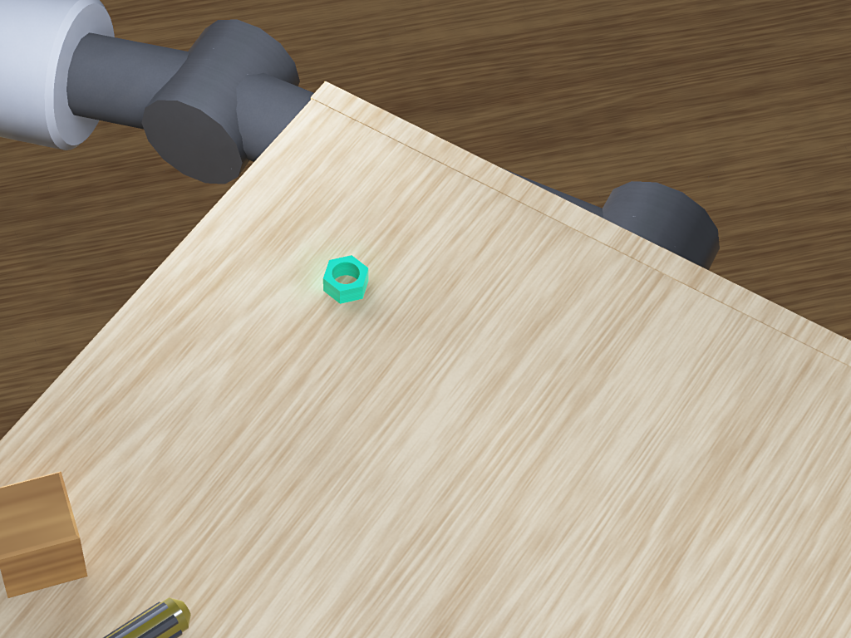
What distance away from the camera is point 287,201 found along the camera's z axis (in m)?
0.695

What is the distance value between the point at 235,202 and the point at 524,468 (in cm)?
13.5

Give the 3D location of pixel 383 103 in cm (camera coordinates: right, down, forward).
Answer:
(-5.4, -27.8, 277.3)

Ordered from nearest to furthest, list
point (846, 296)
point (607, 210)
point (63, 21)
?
point (607, 210) → point (63, 21) → point (846, 296)

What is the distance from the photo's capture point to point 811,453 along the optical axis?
2.106 feet

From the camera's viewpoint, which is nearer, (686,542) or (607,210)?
(686,542)

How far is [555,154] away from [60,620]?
7.102ft

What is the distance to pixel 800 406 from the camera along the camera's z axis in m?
0.652

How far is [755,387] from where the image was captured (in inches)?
25.82

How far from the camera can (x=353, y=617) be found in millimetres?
605

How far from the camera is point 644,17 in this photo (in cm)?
287.9

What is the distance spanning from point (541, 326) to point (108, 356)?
134 mm

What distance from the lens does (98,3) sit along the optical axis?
3.359 feet

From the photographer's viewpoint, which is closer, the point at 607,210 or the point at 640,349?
the point at 640,349

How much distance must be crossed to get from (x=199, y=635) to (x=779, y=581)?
0.544ft

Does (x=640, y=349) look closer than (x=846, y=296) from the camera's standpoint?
Yes

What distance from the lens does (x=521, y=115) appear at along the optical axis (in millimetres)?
2767

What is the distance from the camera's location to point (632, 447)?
0.642 m

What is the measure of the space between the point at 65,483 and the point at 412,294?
0.124 meters

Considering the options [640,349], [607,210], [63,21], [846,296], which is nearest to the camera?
[640,349]

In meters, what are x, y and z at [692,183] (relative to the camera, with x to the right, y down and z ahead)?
(0.337, -0.171, 2.707)

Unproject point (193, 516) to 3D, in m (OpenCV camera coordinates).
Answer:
(-0.067, 0.057, 0.623)

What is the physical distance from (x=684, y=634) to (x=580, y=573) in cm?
3.4
